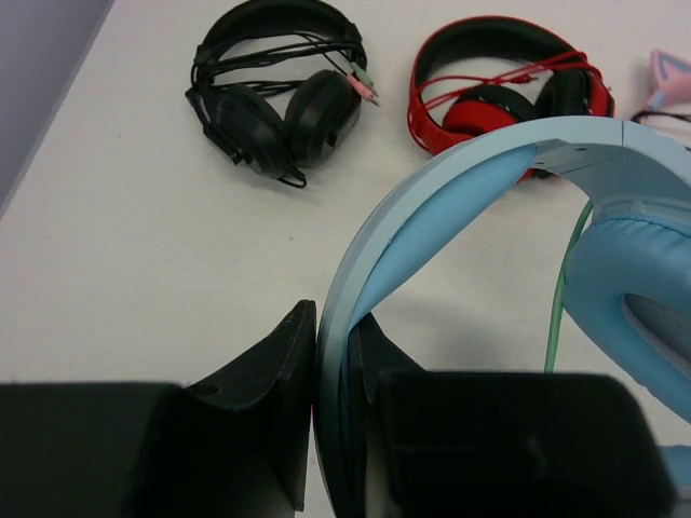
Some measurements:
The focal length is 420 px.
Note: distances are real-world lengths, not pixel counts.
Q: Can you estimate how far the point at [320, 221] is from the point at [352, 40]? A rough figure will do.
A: 7 inches.
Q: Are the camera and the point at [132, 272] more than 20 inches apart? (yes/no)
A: No.
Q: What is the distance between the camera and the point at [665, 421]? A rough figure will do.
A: 13 inches.
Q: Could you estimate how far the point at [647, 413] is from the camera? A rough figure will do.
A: 13 inches.
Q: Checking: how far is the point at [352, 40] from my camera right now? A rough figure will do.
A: 16 inches.
